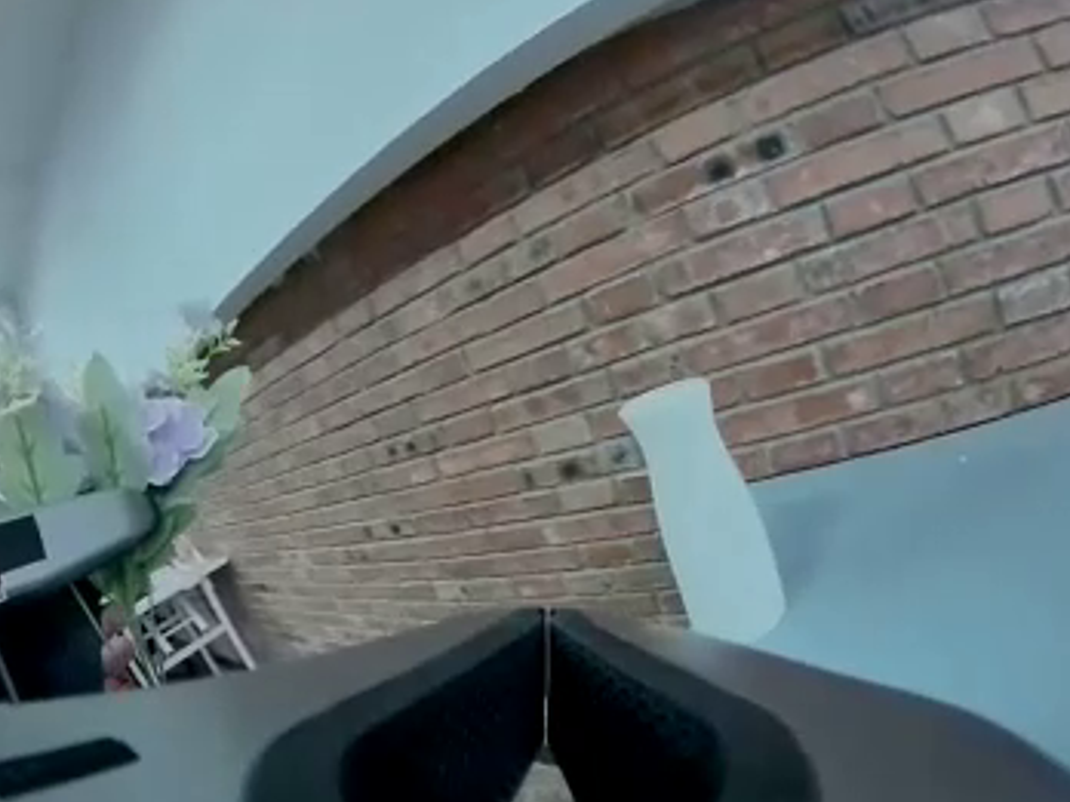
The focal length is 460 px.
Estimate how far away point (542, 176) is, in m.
0.672
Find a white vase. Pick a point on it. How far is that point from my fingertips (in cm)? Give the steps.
Where the fingertips would meet: pixel (523, 603), depth ≈ 10.7 cm
White vase: pixel (705, 496), depth ≈ 36.6 cm
Ahead = object depth - fingertip depth = 36.6 - 10.7 = 25.9 cm
Right of the fingertips ≈ 13.3 cm
Down from the fingertips ≈ 3.9 cm
Distance = sqrt(ahead^2 + right^2 + down^2) = sqrt(25.9^2 + 13.3^2 + 3.9^2) = 29.4 cm
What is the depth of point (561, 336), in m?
0.730
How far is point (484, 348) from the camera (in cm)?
79.6
